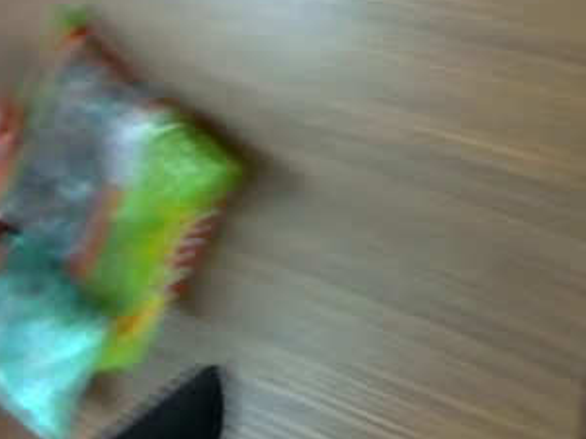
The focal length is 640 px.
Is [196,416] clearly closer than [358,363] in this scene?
Yes

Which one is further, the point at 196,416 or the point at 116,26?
the point at 116,26

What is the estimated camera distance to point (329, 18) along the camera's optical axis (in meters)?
0.300

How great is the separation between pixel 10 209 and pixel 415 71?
29.6cm

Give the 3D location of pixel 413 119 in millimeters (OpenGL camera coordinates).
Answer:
(56, 46, -288)

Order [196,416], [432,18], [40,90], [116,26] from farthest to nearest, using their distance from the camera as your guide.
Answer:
[40,90], [116,26], [432,18], [196,416]

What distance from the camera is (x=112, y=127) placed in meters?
0.388

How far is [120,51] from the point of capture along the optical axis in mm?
373

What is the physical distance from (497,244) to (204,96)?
0.174 metres

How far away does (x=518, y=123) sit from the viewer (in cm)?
26.3

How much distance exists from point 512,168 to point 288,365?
167mm

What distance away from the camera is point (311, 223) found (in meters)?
0.331

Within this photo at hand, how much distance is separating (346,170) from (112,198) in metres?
0.152

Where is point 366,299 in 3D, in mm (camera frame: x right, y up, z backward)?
(38, -40, -323)

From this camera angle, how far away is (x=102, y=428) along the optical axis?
0.452m

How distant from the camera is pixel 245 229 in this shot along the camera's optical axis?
1.161 feet

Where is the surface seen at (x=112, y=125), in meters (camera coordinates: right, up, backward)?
(-0.102, 0.055, -0.388)

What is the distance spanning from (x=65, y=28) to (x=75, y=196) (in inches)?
3.96

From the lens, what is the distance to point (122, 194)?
0.385 metres

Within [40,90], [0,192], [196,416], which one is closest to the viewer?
[196,416]

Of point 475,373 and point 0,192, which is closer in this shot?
point 475,373

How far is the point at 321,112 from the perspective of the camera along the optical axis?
31.4 centimetres

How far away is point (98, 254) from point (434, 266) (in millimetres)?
206
